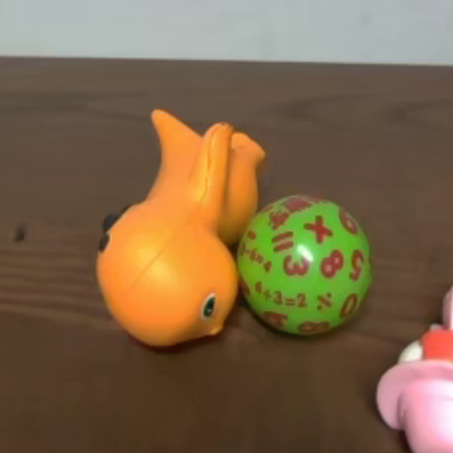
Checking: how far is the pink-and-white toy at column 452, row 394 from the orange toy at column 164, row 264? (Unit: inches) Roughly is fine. 5
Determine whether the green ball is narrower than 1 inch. no
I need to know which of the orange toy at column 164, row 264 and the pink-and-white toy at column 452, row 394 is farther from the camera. orange toy
